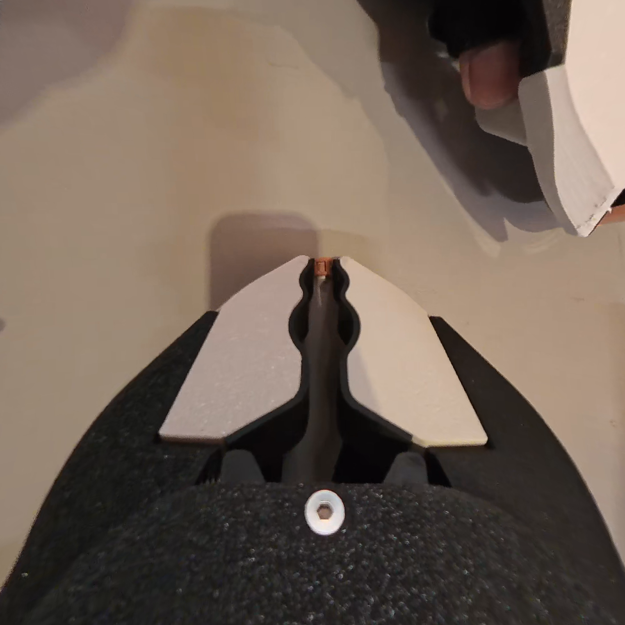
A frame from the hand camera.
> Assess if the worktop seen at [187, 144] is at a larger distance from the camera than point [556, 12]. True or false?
True.
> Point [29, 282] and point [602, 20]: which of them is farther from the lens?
Point [29, 282].
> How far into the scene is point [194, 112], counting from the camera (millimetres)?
149 mm.
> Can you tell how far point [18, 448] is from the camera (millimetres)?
143 mm.
